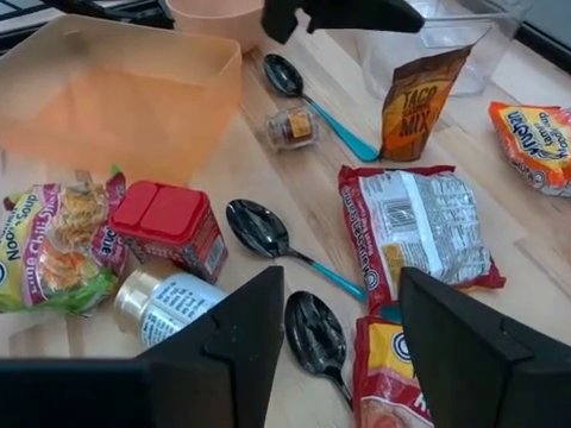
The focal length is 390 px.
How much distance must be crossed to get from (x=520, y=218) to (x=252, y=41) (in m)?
0.382

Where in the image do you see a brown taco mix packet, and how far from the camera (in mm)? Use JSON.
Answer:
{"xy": [415, 105], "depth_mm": 350}

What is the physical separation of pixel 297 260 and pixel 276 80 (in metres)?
0.246

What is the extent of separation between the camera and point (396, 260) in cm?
29.5

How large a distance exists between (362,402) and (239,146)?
0.292 meters

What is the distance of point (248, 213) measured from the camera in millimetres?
343

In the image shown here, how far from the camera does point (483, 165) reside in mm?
397

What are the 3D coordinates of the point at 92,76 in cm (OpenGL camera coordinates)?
(-26.1, 18.6, -53.5)

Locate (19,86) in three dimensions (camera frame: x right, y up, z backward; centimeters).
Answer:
(-32.3, 15.6, -48.5)

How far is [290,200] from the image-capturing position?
38.6cm

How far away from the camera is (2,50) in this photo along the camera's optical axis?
0.570 meters

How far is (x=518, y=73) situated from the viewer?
48.7 cm

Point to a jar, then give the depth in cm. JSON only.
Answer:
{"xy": [169, 302], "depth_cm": 26.8}

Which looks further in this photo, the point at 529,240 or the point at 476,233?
the point at 529,240

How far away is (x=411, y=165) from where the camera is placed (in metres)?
0.404

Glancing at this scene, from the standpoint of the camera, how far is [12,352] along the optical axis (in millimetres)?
315

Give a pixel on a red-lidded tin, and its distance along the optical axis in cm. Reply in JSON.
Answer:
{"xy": [169, 224], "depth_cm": 27.8}

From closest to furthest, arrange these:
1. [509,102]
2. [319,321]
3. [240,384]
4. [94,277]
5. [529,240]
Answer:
1. [240,384]
2. [319,321]
3. [94,277]
4. [529,240]
5. [509,102]

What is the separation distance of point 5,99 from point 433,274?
0.512 meters

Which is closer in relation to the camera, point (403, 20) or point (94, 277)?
point (403, 20)
